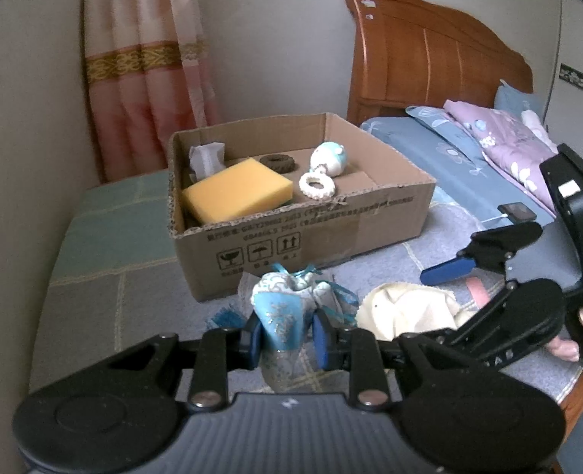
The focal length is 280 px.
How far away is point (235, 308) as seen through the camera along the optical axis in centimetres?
23.0

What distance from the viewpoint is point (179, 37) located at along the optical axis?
0.502m

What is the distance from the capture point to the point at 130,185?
380 millimetres

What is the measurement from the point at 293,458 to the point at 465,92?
5.398 feet

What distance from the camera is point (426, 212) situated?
0.281m

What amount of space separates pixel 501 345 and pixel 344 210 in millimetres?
159

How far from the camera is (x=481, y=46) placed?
105.6 centimetres

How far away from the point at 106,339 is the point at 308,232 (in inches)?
7.83

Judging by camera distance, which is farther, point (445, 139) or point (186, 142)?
point (445, 139)

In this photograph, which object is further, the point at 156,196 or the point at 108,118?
the point at 108,118

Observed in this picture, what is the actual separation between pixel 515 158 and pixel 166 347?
106.8cm

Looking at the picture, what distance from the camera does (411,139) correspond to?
907mm

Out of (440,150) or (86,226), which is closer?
(86,226)

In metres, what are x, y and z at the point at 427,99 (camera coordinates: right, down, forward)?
(0.631, -0.647, 1.102)

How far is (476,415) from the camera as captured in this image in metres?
0.043

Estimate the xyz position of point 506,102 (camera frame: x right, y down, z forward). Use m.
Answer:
(1.232, -0.789, 1.138)

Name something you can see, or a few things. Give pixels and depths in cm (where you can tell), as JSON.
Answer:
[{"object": "white ring", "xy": [317, 184]}, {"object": "cloth", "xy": [403, 310], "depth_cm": 20.7}, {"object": "grey-white packet", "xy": [207, 158], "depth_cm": 35.3}, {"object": "dark ring", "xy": [277, 163]}, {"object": "wooden headboard", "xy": [437, 68], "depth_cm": 103.5}, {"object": "cardboard box", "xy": [330, 228], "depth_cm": 23.9}]

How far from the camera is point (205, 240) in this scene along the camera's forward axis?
0.642 ft
